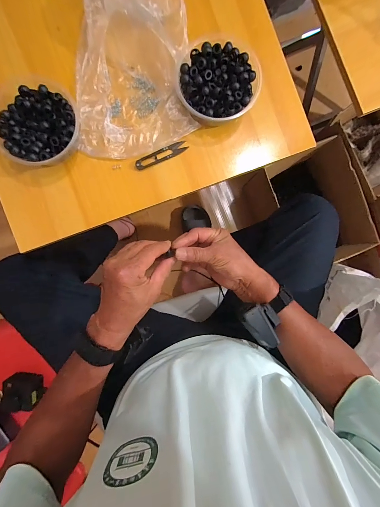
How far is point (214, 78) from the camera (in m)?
0.41
